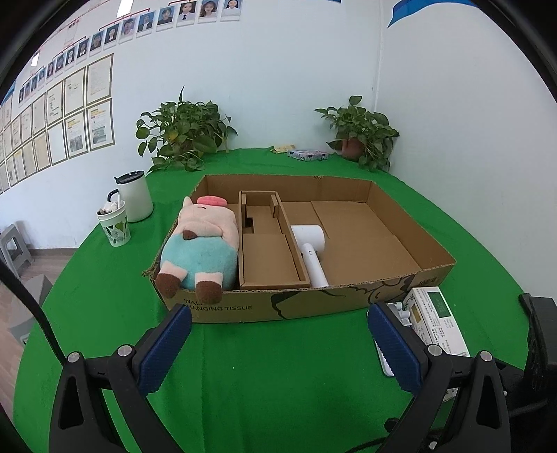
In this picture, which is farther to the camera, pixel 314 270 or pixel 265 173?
pixel 265 173

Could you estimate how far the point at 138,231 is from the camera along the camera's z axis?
0.436 metres

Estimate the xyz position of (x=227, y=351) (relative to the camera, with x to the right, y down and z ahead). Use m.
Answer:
(-0.064, 0.135, 0.234)

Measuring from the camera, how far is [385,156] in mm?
979

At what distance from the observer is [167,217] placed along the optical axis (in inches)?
19.23

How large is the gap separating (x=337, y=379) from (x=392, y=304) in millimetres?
141

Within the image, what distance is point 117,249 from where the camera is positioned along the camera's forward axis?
37.5cm

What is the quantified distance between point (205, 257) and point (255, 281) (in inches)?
2.67

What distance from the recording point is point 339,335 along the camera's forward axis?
0.261 meters

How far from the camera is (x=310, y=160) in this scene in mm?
1000

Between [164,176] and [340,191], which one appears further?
[164,176]

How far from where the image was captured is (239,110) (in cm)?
102.9

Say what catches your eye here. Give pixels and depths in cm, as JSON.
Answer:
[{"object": "open cardboard box", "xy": [348, 298], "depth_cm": 26.3}, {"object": "cardboard insert", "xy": [268, 258], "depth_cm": 30.2}, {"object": "patterned cup", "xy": [115, 227], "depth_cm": 35.8}, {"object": "plush pig", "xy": [202, 244], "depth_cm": 23.9}, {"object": "white hair dryer", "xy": [311, 251], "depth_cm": 33.5}, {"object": "lidded white mug", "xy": [134, 197], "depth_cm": 43.3}]

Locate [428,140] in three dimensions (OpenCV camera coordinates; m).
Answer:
(0.666, -0.452, 0.710)

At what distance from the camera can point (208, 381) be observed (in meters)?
0.199

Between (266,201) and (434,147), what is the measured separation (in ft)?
2.629

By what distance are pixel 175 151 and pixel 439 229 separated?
3.430 ft

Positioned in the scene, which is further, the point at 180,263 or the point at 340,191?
the point at 340,191
